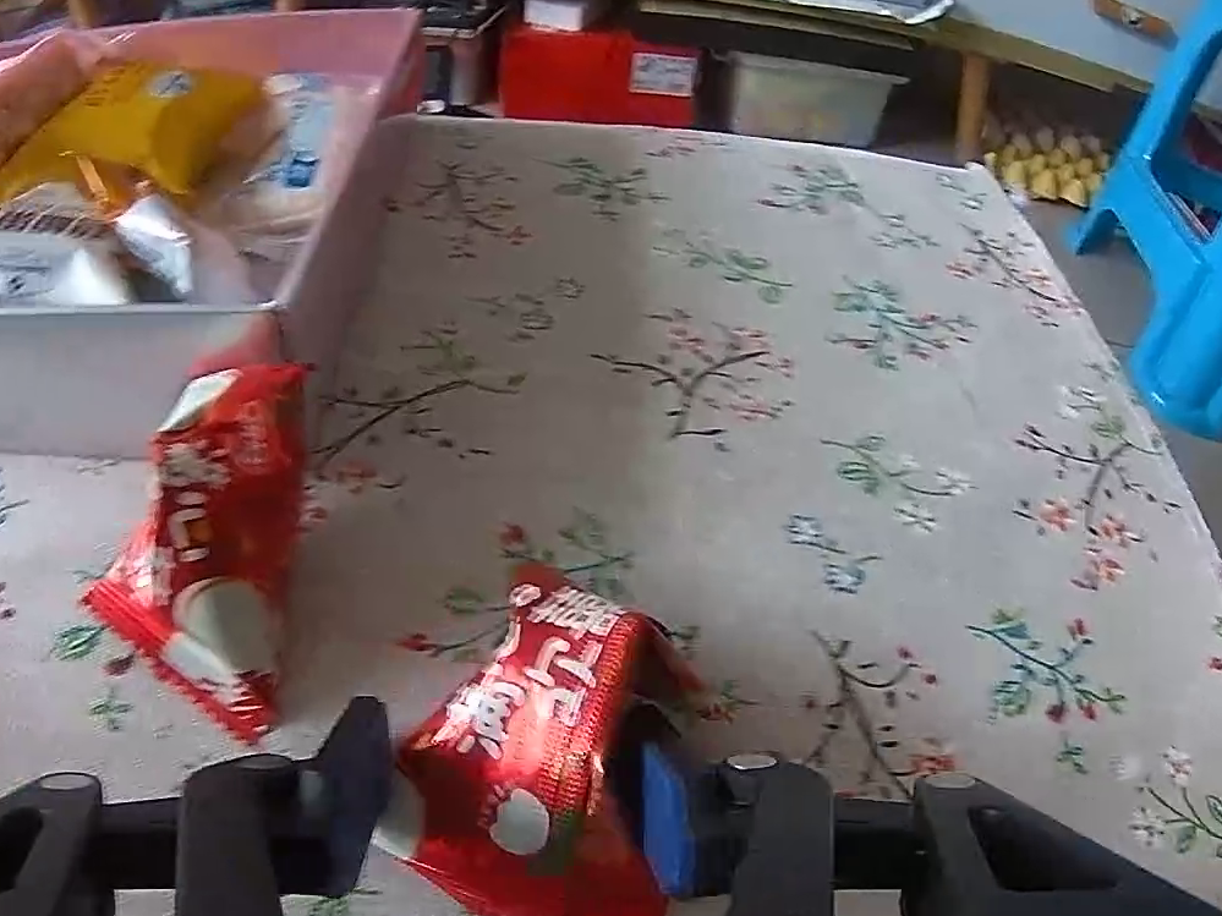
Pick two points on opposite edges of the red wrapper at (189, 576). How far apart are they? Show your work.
Real size ≈ 6.3 cm
Endpoints: (177, 688), (212, 373)
Size in pixels = √((212 - 177)² + (688 - 373)²) = 317 px
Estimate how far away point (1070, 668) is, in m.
0.179
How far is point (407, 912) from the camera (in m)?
0.142
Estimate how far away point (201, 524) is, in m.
0.158
